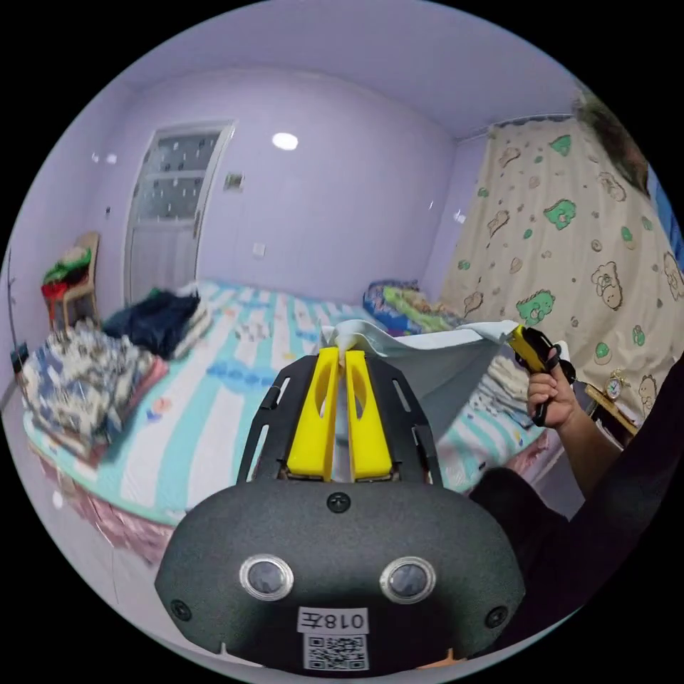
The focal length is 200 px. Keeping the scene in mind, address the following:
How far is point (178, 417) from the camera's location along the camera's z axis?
1.117 ft

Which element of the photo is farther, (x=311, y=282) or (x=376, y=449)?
(x=311, y=282)

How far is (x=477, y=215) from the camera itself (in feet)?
3.927

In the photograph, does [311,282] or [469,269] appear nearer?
[469,269]

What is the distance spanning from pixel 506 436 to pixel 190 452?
3.138ft

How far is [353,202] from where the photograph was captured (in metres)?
1.460

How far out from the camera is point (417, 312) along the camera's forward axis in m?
1.322

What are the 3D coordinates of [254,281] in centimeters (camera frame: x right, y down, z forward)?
(-78.4, -57.4, 155.9)

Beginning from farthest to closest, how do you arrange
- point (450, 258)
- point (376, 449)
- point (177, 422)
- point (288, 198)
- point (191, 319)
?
point (450, 258) → point (288, 198) → point (191, 319) → point (177, 422) → point (376, 449)

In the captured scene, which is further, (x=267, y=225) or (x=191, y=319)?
(x=267, y=225)

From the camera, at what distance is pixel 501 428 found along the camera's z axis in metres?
0.602

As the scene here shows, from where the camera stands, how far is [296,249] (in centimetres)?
153.3

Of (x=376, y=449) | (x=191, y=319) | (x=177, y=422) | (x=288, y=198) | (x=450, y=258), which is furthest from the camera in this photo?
(x=450, y=258)

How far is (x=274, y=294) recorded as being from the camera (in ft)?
4.910

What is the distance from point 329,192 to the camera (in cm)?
137.5

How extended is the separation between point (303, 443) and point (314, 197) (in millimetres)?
1841

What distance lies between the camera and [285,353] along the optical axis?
0.749 m

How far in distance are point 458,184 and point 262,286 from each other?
84.54 inches

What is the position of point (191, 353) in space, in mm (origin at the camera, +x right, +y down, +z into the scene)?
(-521, 16, 555)

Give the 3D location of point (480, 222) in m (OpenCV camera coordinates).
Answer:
(1.074, -1.008, 1.194)

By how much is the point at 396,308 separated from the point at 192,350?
4.317 ft

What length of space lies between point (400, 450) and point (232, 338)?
0.819 meters

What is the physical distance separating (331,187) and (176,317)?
1.552 metres
